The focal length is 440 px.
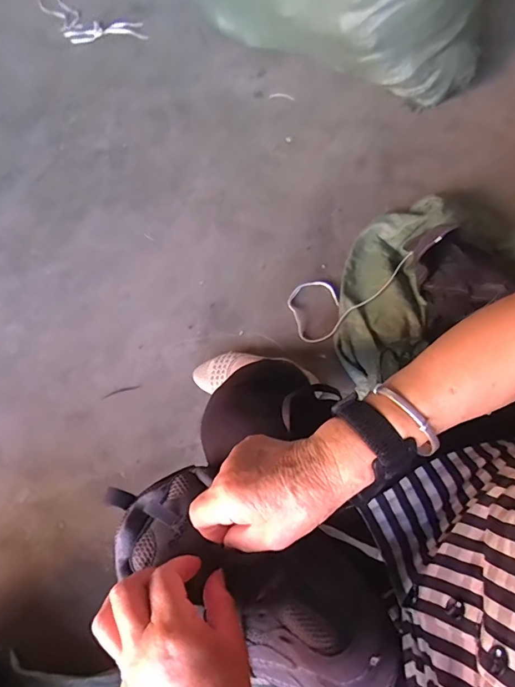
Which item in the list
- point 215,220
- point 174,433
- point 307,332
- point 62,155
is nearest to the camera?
point 174,433

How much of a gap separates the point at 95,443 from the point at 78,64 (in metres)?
1.095

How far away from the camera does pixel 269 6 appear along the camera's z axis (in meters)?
1.035

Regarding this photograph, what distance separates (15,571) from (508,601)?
830 millimetres

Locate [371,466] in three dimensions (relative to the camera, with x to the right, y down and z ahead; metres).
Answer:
(0.078, 0.084, 0.292)

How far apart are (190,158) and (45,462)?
2.511 ft

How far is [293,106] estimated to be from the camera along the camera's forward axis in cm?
119.5

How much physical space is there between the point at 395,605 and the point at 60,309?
870mm

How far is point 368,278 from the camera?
932 mm

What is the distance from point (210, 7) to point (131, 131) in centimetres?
35.2

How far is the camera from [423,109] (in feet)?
3.819

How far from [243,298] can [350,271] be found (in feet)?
0.781

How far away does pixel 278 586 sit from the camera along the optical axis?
328 mm

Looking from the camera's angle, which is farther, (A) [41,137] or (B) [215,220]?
(A) [41,137]

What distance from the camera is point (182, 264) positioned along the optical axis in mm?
993

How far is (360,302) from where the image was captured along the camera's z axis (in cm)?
92.0

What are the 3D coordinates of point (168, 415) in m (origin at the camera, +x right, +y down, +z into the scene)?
(-0.171, 0.143, 0.856)

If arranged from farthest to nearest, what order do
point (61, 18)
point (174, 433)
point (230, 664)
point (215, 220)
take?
point (61, 18), point (215, 220), point (174, 433), point (230, 664)

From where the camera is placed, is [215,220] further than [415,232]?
Yes

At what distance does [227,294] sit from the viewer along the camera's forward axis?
95.6 centimetres

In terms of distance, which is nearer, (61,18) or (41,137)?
(41,137)

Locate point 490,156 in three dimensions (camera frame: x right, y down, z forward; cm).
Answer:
(61.3, -48.7, 115.6)

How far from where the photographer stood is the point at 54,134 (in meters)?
1.187
